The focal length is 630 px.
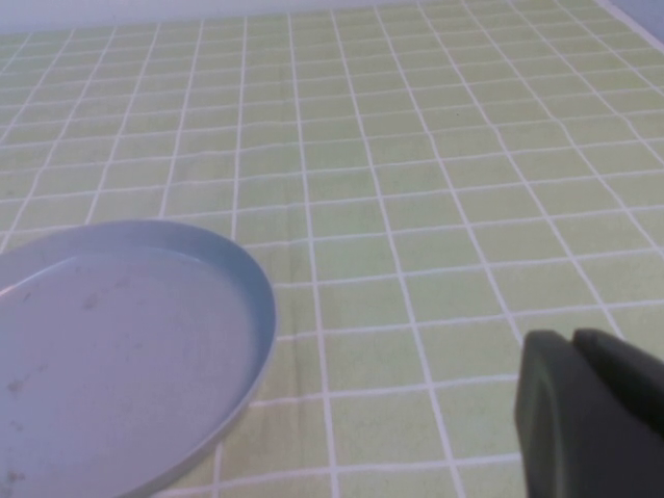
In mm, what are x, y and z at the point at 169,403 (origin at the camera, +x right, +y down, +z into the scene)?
(-78, 74, 301)

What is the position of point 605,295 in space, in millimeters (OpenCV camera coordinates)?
(148, 25, 345)

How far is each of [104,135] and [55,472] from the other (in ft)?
1.067

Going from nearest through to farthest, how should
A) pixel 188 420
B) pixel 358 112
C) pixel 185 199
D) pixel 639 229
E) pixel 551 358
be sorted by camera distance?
pixel 551 358 → pixel 188 420 → pixel 639 229 → pixel 185 199 → pixel 358 112

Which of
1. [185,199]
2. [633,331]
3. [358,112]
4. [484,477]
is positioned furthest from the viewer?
[358,112]

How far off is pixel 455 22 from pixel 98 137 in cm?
39.2

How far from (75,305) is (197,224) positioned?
9.6cm

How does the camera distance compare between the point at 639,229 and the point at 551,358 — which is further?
the point at 639,229

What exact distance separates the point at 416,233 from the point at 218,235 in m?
0.124

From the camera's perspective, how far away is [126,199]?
450 millimetres

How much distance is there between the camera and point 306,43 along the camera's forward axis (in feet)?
2.184

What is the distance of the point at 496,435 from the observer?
279 mm

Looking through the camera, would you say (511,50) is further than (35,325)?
Yes

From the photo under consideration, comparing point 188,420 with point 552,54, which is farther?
point 552,54

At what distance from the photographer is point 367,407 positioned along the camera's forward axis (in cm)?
29.5

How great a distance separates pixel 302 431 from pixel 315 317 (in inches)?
2.91

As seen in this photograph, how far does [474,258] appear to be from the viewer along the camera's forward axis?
0.376m

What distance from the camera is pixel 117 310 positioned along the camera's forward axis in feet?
1.162

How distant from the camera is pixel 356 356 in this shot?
320mm

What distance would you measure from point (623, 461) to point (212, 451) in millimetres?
233

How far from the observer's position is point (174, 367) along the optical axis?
12.54 inches

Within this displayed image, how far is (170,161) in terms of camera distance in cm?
48.8

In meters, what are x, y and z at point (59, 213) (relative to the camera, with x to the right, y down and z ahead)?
(-0.188, -0.024, 0.440)
